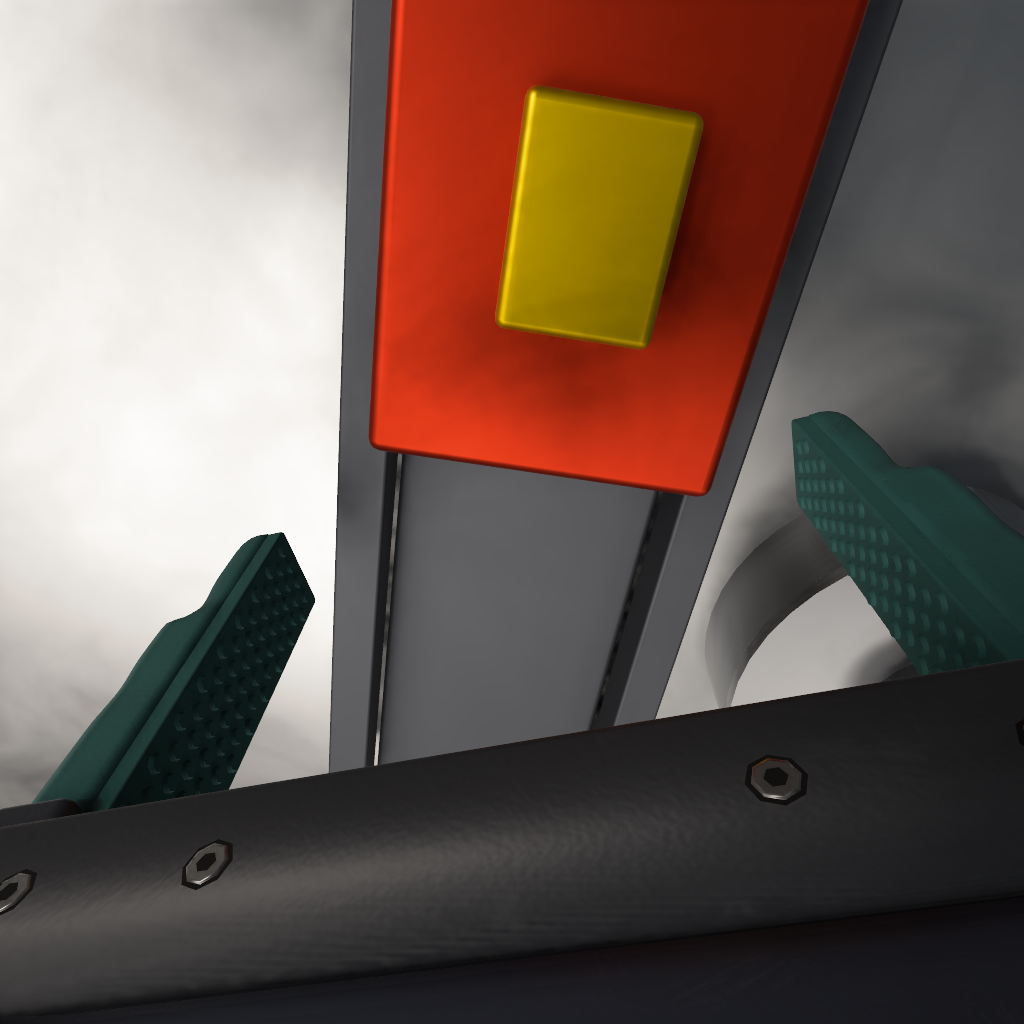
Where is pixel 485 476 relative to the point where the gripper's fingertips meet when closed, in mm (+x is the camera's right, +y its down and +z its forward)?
(-12, -10, 32)

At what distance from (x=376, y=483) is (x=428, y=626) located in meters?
0.06

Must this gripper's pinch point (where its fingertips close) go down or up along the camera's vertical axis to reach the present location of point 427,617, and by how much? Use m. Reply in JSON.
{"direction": "down", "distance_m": 0.031}

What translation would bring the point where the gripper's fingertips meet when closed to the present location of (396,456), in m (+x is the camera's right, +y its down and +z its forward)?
(-0.035, -0.015, 0.028)

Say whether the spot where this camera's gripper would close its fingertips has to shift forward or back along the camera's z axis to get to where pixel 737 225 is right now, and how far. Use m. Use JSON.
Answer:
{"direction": "back", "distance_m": 0.021}

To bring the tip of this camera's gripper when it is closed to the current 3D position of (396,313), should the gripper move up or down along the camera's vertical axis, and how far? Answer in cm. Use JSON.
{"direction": "up", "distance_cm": 4.1}

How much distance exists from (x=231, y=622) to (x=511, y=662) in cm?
10.5

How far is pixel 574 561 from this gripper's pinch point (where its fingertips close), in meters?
0.05

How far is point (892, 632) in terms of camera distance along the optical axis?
4.21 inches

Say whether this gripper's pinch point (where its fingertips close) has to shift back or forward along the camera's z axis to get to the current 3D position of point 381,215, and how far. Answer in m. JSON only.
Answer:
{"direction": "back", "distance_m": 0.019}

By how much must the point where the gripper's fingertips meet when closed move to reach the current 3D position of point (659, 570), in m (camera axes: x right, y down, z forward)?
(0.033, 0.014, 0.027)

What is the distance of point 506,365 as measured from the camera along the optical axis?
0.478 ft

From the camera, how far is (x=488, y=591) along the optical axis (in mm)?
203

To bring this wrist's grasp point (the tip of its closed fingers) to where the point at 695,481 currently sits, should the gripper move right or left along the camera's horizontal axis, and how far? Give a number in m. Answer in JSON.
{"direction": "right", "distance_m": 0.037}

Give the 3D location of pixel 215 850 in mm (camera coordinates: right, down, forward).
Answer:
(-27, 31, 63)

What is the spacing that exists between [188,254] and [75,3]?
5.2 centimetres

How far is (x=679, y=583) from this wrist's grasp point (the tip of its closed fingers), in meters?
0.05

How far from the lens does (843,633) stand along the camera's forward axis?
0.18 metres

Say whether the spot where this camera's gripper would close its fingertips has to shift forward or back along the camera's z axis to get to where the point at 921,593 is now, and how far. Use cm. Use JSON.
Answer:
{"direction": "back", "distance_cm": 5.9}

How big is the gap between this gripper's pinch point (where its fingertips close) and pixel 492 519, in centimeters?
4.0
